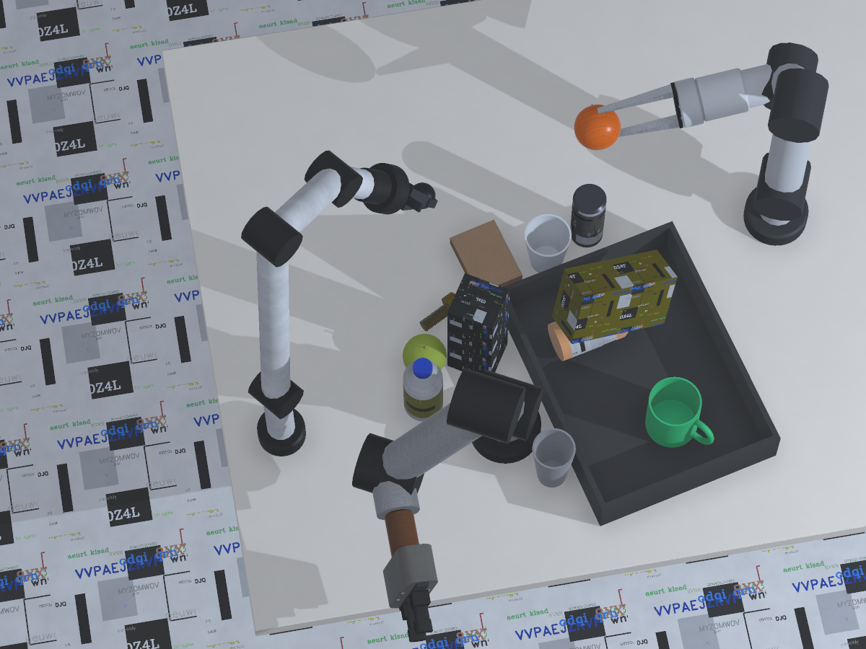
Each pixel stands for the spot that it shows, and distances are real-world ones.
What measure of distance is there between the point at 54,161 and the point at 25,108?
12.8cm

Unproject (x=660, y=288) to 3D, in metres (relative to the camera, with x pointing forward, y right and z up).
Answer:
(4.701, 0.351, 0.055)

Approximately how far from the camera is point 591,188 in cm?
478.1

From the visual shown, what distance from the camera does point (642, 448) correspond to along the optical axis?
187.00 inches

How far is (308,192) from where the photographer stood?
4.246 meters

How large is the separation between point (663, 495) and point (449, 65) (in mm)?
830

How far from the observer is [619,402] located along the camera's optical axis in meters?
4.780

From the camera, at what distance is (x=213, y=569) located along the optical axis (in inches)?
216.40

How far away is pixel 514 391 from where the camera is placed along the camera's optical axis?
437.1 cm

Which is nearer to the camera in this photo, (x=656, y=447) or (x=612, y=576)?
(x=656, y=447)

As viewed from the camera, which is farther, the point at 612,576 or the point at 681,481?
the point at 612,576

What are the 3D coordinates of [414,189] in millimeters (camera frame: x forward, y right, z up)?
(4473, -27, 199)

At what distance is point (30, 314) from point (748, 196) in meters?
1.507

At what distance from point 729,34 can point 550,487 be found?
854 mm

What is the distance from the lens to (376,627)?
5452mm

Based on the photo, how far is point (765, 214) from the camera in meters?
4.807

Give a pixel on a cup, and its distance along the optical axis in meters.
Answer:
(553,456), 4.728 meters

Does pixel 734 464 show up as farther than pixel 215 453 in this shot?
No
